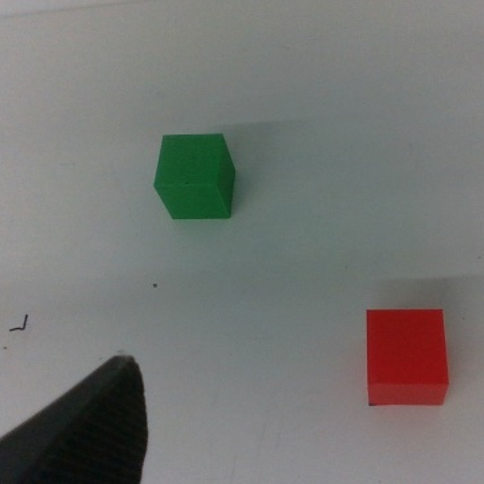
<question>A point further along the ray from the green cube located at (194, 176) past the red cube located at (408, 355) lies on which side of the red cube located at (408, 355), right or left?</question>
<answer>Right.</answer>
<question>Trimming one side off the image so that the red cube located at (408, 355) is cut out, which side goes, the right or left?</question>
<answer>Right.</answer>
